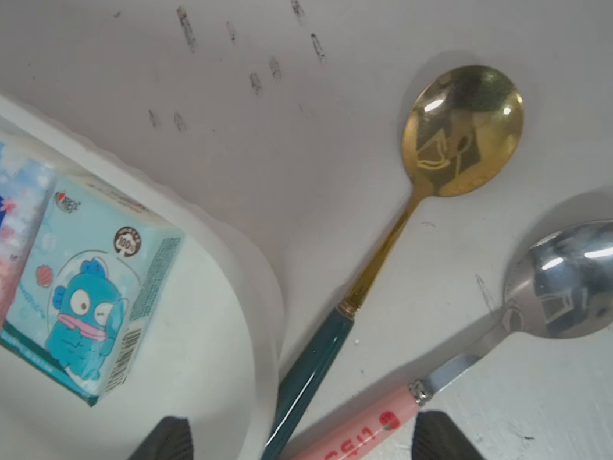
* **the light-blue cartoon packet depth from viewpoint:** 16 cm
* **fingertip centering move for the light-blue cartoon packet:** left: 7 cm / up: 0 cm
